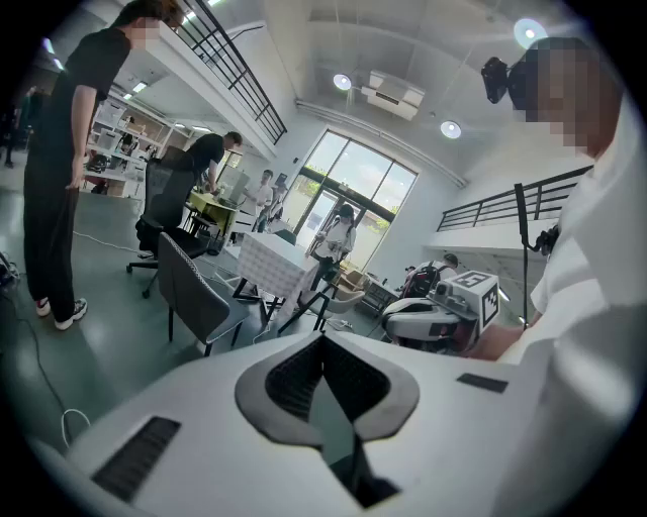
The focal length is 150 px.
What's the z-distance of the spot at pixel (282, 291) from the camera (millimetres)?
Estimated at 1277 millimetres.
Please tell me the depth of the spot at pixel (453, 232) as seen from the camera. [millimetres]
It's 3035 millimetres away.
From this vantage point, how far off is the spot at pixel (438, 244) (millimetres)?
3454 millimetres, roughly.
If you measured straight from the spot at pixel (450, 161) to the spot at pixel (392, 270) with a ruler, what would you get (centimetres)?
It's about 387.2 centimetres.
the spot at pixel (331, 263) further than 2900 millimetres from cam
no
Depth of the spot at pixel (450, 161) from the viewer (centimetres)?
About 333.7 centimetres from the camera.
